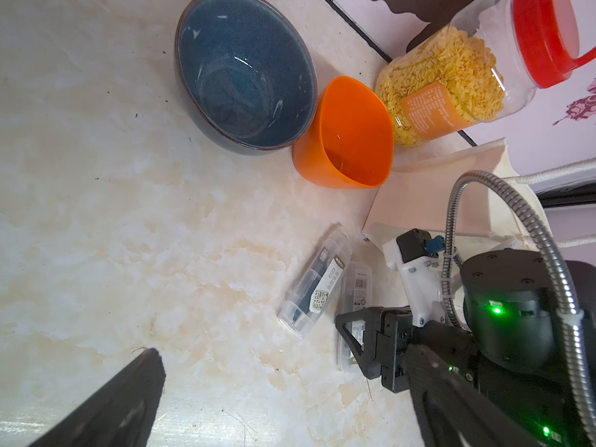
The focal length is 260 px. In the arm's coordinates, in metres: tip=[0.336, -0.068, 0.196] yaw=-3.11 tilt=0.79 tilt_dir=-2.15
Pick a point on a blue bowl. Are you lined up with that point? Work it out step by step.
Blue bowl: at (244, 71)
Going straight down, the gripper lands at: (190, 302)
Gap right in the image ~ 0.043 m
Gap up in the image ~ 0.233 m
Image right, in the arm's axes = (cos(yaw), sin(yaw)) = (cos(-3.11), sin(-3.11)) = (-1.000, -0.032)
Image up, in the arm's axes = (-sin(yaw), cos(yaw)) = (0.032, -1.000)
Move = gap right * image right + gap up * image up = 0.043 * (-1.000, -0.032) + 0.233 * (0.032, -1.000) = (-0.036, -0.234) m
Target = tip + move = (0.336, -0.068) + (-0.036, -0.234) = (0.300, -0.302) m
Length of the move = sqrt((-0.036)**2 + (-0.234)**2) = 0.237 m
Lined up (within 0.02 m)? 0.237 >= 0.02, so no
